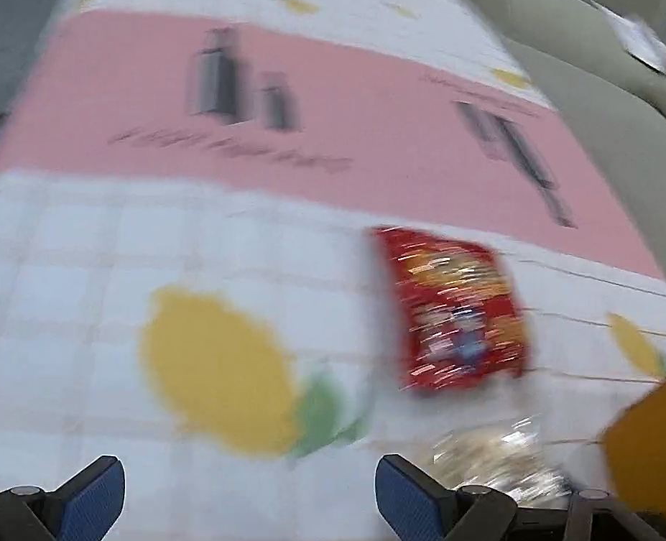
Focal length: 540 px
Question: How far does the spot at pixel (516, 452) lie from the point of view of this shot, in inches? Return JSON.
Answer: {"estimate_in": 9.5}

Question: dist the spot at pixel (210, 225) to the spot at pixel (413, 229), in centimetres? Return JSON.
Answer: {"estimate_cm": 14.0}

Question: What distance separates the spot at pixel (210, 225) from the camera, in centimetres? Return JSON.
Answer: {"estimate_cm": 31.0}

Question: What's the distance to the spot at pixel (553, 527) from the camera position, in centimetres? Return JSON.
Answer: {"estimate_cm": 8.3}

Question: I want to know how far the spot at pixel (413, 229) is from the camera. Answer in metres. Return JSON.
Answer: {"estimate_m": 0.369}

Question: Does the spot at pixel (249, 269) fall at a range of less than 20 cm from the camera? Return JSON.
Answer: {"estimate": false}

